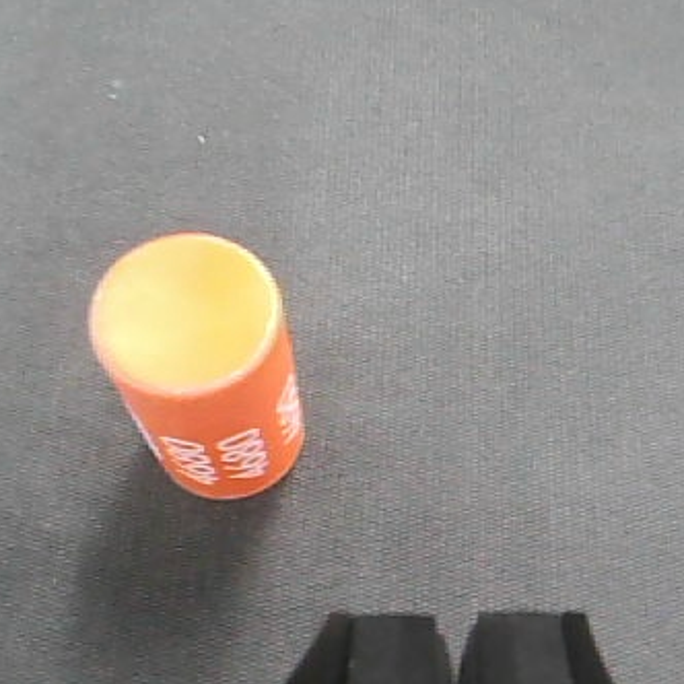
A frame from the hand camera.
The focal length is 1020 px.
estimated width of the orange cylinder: 4 cm
